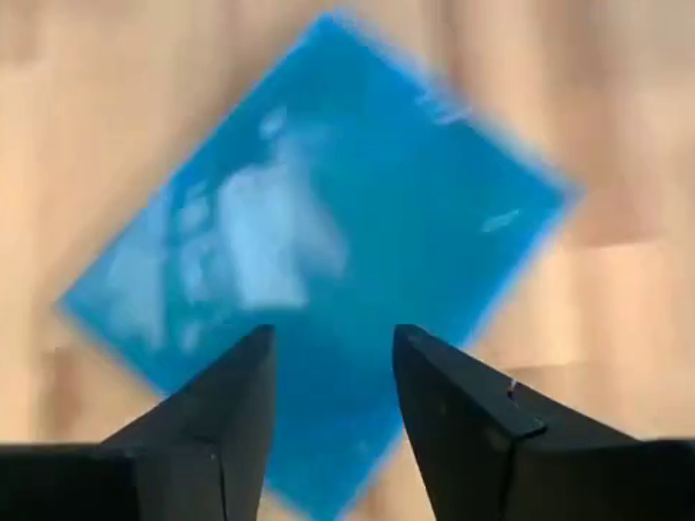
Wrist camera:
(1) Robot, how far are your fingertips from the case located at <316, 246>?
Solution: Close to 7.7 centimetres.
